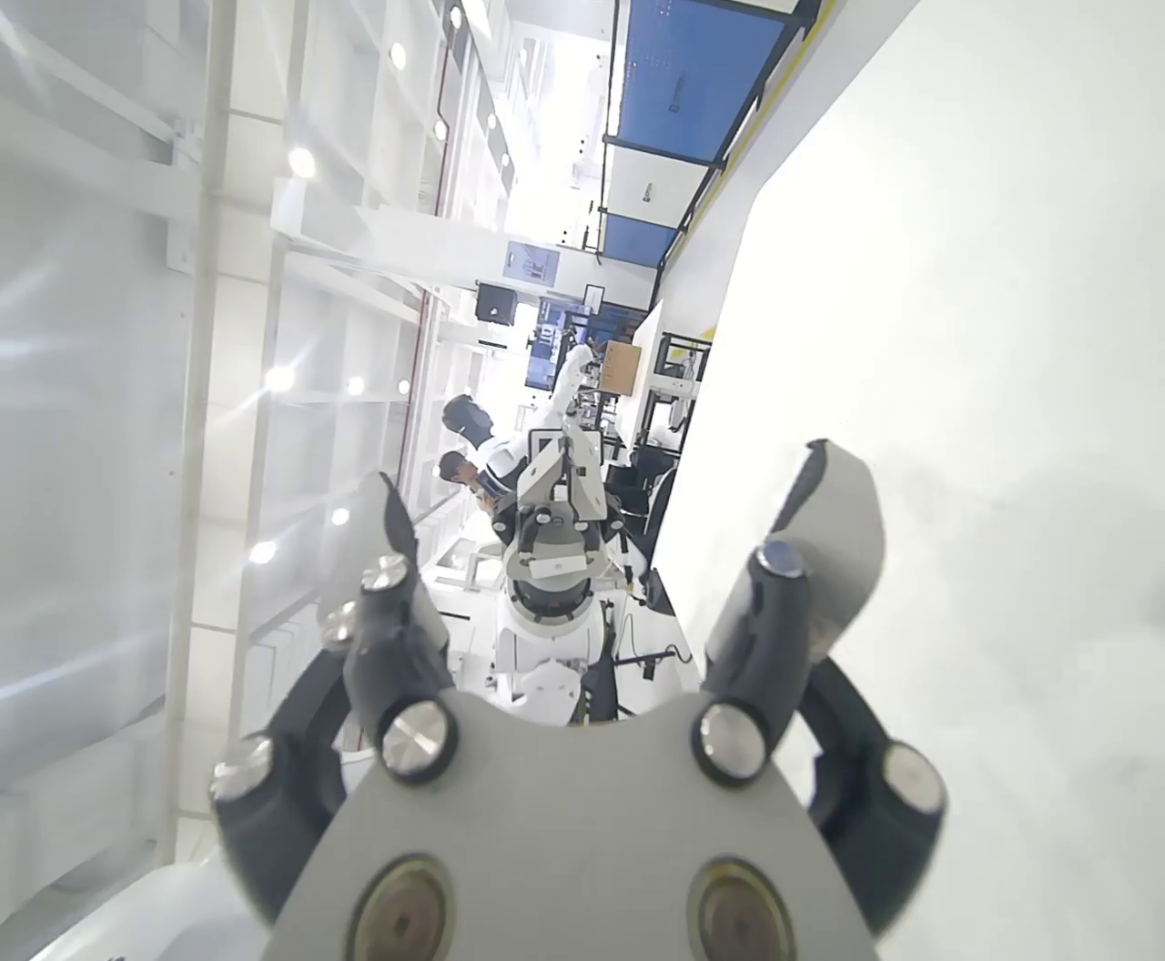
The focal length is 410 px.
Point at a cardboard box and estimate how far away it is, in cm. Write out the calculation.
Location: (621, 361)
Edge pixels: (614, 393), (625, 344)
Size in the image = √((625 − 614)² + (393 − 344)²) = 50 px
Real size ≈ 22.5 cm
Depth = focal length × real size ÷ size in the image = 410 × 22.5 ÷ 50 = 184.5 cm
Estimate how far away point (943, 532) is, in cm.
19.2
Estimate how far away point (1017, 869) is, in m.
0.136
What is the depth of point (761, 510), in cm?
37.4
